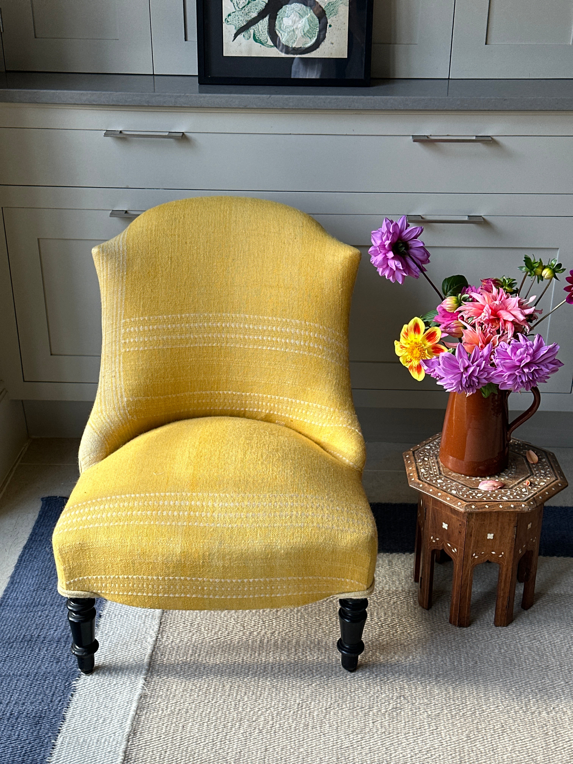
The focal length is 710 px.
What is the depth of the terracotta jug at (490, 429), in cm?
147.9
